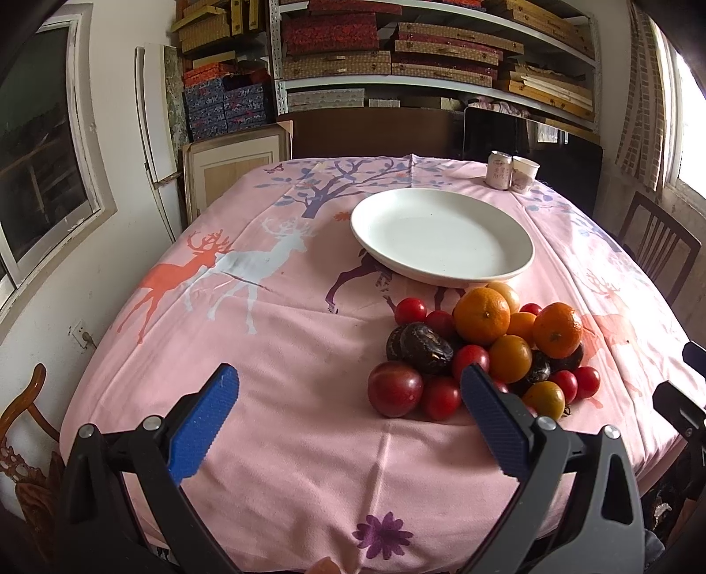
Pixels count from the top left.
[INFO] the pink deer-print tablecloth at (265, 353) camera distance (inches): 9.1
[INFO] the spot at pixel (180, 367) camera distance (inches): 8.2
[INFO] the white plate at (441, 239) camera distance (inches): 14.5
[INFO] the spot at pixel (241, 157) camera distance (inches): 48.0
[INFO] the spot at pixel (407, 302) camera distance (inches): 9.5
